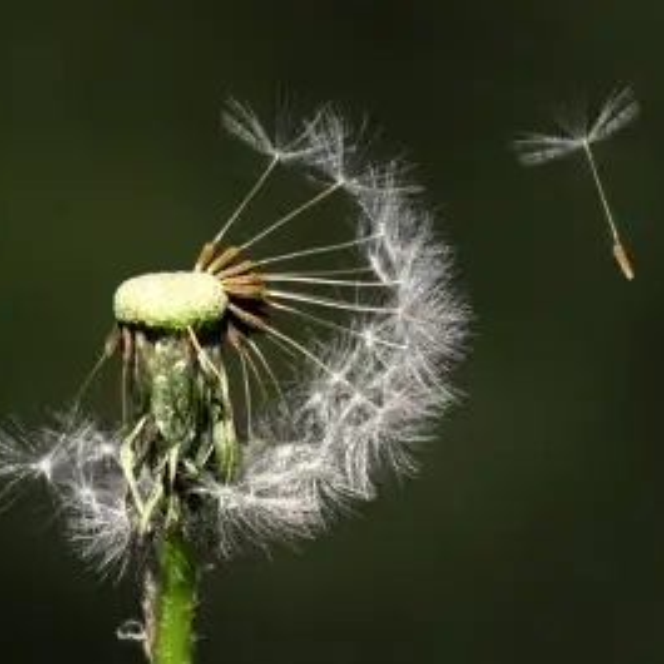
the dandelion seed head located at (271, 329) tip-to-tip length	0.039 m
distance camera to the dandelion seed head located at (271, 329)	0.247 m
